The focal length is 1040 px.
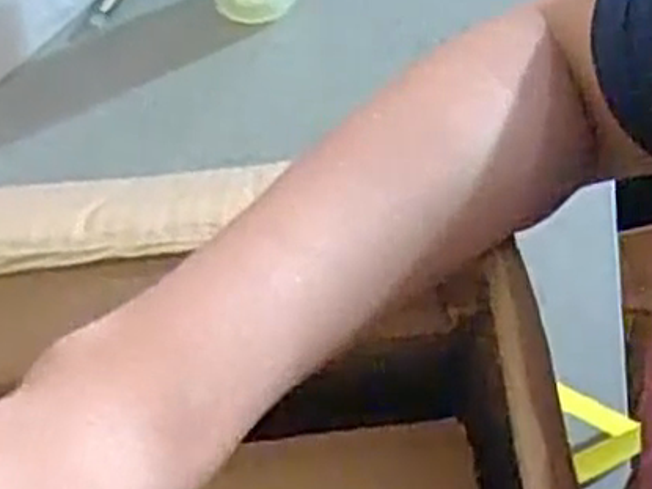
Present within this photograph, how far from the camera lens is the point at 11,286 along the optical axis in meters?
0.388

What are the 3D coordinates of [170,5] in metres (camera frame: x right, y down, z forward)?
(-0.110, -0.171, 0.745)

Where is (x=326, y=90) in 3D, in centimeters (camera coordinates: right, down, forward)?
(0.0, -11.1, 74.8)

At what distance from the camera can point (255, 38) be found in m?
0.721

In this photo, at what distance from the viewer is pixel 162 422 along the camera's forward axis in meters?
0.274

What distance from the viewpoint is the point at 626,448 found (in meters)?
0.535

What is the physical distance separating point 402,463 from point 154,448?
0.482 feet

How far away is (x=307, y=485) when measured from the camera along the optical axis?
0.388m

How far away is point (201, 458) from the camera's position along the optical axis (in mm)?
270

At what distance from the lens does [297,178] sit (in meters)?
0.346

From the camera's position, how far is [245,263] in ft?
1.045

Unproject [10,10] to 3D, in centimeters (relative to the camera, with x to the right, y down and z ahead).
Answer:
(-20.2, -15.2, 68.4)

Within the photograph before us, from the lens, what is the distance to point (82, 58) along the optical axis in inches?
28.82
